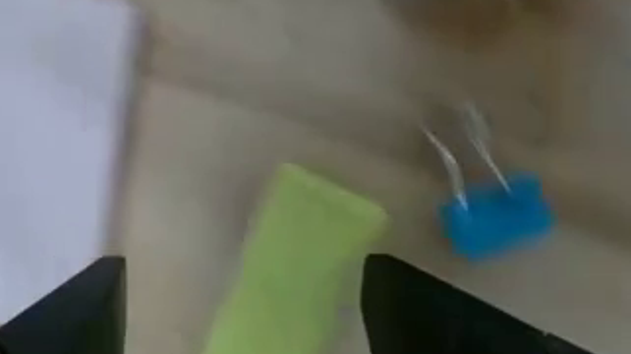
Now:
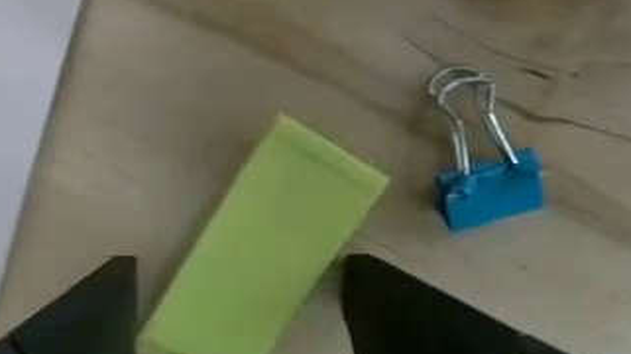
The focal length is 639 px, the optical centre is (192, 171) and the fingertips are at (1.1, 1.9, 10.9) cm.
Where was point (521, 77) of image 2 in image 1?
[514, 106]
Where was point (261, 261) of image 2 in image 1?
[287, 289]
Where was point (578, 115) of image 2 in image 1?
[576, 136]
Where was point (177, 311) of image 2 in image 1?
[224, 337]
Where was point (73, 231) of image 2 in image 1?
[147, 271]
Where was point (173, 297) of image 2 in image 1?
[220, 325]
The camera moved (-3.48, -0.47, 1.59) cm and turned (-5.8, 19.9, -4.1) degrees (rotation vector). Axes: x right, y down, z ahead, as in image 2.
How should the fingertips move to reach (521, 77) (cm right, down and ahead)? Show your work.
In image 1: (514, 106)
Lens distortion: small
Corrected for the turn = (514, 106) rotated by (5.8, -19.9, 4.1) degrees = (277, 63)
Shift in x = 277 - 521 = -244 px
Pixels from centre = 277 - 192 = 85 px
Depth = (focal length * move right - pixels from centre * move ahead) / shift = (639 * (-3.48) - 85 * 1.59) / (-244) = (-2223.72 - 135.15) / (-244) = -2358.87 / (-244) = 9.7 cm
Right of the camera = (x - centre x) * depth / focal length = (521 - 192) * 9.7 / 639 = 5.0 cm
Down from the camera = (y - centre y) * depth / focal length = (77 - 171) * 9.7 / 639 = -1.4 cm
Offset = (right, down, depth) - fingertips = (5.0, -1.4, 9.7) - (1.1, 1.9, 10.9) = (3.9, -3.3, -1.2) cm
Between the fingers? no
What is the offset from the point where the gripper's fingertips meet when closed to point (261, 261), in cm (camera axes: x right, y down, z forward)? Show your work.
In image 1: (287, 289)
Lens distortion: small
Corrected for the turn = (287, 289) rotated by (5.8, -19.9, 4.1) degrees = (56, 222)
Shift in x = 56 - 261 = -205 px
Pixels from centre = 56 - 192 = -136 px
Depth = (focal length * move right - pixels from centre * move ahead) / shift = (639 * (-3.48) - (-136) * 1.59) / (-205) = (-2223.72 - (-216.24)) / (-205) = -2007.48 / (-205) = 9.8 cm
Right of the camera = (x - centre x) * depth / focal length = (261 - 192) * 9.8 / 639 = 1.1 cm
Down from the camera = (y - centre y) * depth / focal length = (261 - 171) * 9.8 / 639 = 1.4 cm
Offset = (right, down, depth) - fingertips = (1.1, 1.4, 9.8) - (1.1, 1.9, 10.9) = (0.0, -0.5, -1.1) cm
Between the fingers? yes
